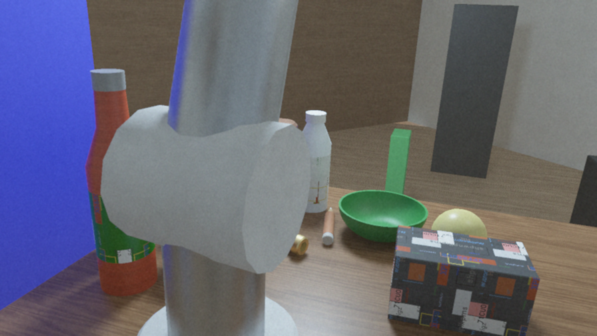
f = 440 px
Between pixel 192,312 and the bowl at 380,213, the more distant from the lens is the bowl at 380,213.
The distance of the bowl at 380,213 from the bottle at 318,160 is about twelve centimetres.
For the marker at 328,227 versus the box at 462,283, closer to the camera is the box.
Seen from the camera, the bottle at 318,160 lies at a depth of sixty-five centimetres.
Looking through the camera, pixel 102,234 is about forty-four centimetres away.
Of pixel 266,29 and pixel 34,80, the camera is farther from pixel 34,80.
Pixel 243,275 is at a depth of thirty-one centimetres.
